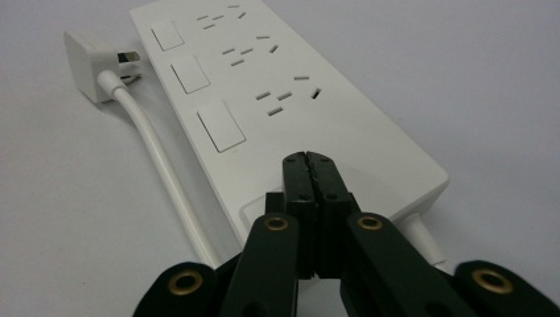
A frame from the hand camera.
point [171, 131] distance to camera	168 mm
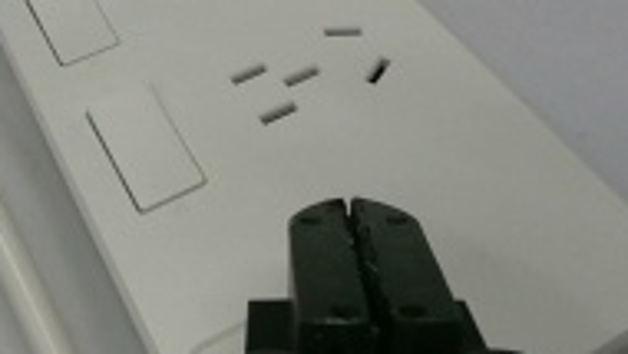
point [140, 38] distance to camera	156 mm
